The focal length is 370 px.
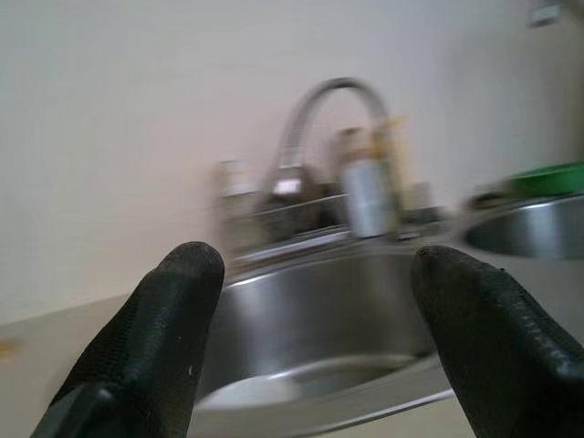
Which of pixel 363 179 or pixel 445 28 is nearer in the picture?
pixel 363 179

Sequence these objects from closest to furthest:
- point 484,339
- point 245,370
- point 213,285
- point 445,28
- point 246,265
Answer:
point 484,339 < point 213,285 < point 245,370 < point 246,265 < point 445,28

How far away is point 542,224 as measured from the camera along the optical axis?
618 mm

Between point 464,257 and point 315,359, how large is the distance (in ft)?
1.611

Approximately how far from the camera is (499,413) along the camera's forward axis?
67mm

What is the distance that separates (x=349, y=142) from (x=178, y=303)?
604 mm

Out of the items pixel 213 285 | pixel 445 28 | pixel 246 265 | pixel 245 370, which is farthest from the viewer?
pixel 445 28

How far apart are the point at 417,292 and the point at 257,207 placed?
511 mm

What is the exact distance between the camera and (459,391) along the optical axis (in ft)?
0.266

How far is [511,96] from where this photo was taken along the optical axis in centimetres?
81.1

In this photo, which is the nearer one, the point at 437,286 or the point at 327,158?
the point at 437,286

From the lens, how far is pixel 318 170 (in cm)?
66.0

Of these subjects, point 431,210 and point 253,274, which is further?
point 431,210

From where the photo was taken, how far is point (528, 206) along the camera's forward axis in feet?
2.106

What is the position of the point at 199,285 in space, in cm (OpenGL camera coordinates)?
(-2.0, -1.4, -8.0)

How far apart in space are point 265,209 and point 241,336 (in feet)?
0.644

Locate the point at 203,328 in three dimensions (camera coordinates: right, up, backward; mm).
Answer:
(-21, -25, -85)

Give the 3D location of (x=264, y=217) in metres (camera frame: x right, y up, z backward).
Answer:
(-0.047, 0.001, -0.598)

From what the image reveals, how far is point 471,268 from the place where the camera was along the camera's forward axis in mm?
79

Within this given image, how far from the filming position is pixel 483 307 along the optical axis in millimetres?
71

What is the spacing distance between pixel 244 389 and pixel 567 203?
2.002 ft

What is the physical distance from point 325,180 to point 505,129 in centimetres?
44.6

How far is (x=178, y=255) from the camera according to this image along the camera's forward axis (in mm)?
89
